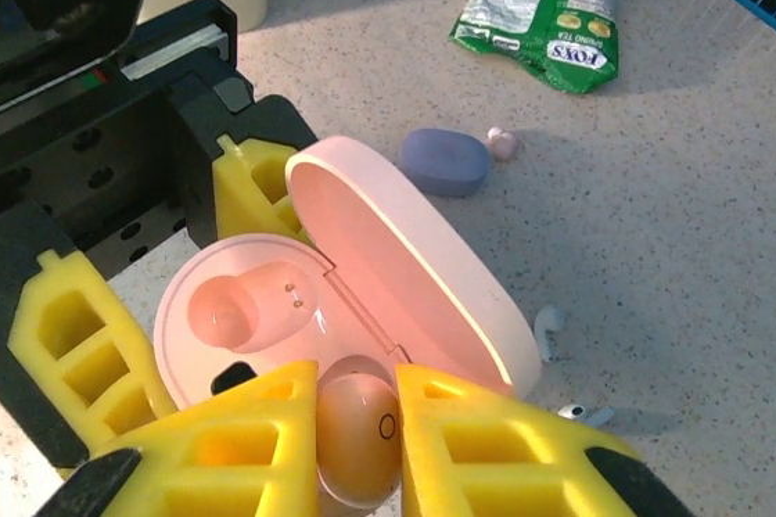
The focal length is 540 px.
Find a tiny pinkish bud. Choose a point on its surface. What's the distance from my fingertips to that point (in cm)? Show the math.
Where the fingertips would meet: pixel (359, 391), depth ≈ 9.3 cm
Tiny pinkish bud: pixel (502, 142), depth ≈ 38.3 cm
Forward = object depth - fingertip depth = 38.3 - 9.3 = 29.0 cm
Right of the fingertips ≈ 10.5 cm
Down from the fingertips ≈ -6.8 cm
Straight-line distance = √(forward² + right² + down²) = √(29.0² + 10.5² + (-6.8)²) = 31.6 cm
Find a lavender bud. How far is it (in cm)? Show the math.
Position in the image: (446, 161)
Edge pixels: (399, 154), (487, 172)
Apparent span = √((487 - 399)² + (172 - 154)²) = 90 px
Physical span ≈ 5.8 cm
Distance from the camera = focal length · physical span / apparent span = 540 · 5.8 / 90 = 34.8 cm
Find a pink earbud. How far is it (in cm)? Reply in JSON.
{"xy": [356, 426], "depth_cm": 8.4}
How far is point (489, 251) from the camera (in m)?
0.347
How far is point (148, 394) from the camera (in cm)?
10.3
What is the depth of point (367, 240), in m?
0.103
